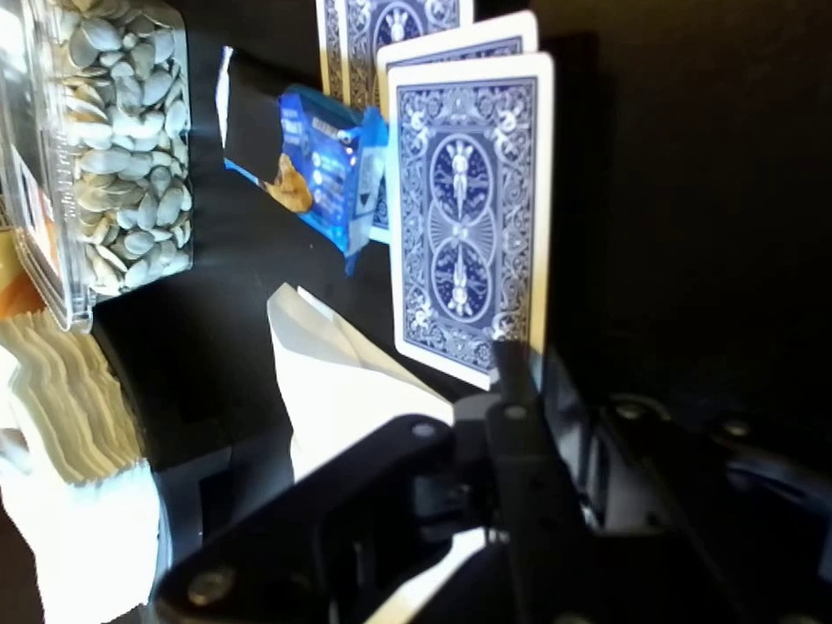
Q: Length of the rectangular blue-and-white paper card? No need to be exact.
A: roughly 4 in
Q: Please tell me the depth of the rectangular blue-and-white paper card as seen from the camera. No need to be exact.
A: roughly 7 in
